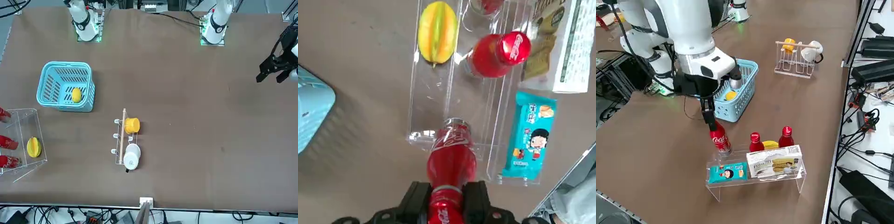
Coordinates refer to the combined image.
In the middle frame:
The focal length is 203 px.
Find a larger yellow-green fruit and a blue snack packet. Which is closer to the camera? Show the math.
Larger yellow-green fruit: pixel (436, 31), depth ≈ 33.9 cm
Blue snack packet: pixel (530, 133), depth ≈ 27.0 cm
Compare the depths: 27.0 < 33.9
Answer: blue snack packet
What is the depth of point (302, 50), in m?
0.39
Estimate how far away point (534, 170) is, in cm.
29.0
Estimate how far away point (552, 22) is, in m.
0.21
